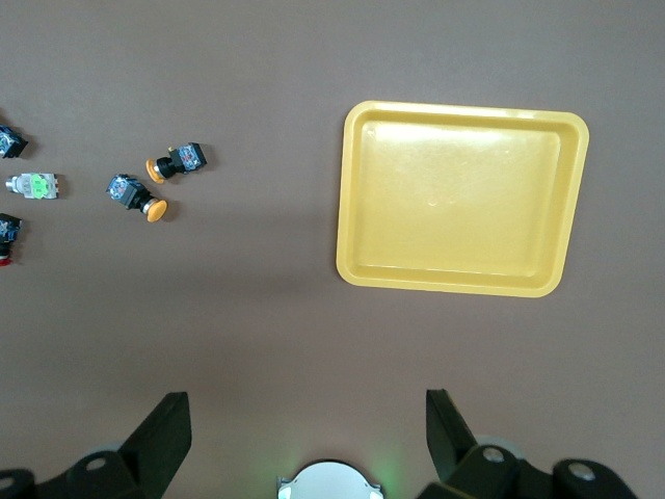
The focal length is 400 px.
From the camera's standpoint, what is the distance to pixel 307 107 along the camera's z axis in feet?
1.884

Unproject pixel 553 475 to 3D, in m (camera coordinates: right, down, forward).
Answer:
(0.055, 0.056, 0.100)

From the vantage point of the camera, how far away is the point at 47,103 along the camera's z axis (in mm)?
589

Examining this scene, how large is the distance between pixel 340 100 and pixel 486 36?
0.704 feet

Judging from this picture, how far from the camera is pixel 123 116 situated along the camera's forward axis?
589mm

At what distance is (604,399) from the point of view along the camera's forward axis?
2.162 ft

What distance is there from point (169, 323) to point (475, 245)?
0.506 meters

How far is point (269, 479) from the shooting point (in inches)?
28.61

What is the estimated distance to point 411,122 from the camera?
571mm

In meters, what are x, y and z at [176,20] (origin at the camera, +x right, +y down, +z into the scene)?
(-0.221, -0.322, 0.555)

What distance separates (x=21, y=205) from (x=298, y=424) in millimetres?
575

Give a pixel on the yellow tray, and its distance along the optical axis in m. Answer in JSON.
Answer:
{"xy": [462, 198], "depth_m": 0.594}

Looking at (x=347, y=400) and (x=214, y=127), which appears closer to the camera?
(x=214, y=127)

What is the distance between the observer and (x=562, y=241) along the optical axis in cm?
58.0

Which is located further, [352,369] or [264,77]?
[352,369]

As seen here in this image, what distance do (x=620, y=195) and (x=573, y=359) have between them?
0.869 feet

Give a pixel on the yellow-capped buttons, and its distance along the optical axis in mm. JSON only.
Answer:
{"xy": [135, 194], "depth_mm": 587}

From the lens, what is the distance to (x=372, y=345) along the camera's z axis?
656 millimetres

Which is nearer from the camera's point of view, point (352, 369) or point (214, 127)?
point (214, 127)
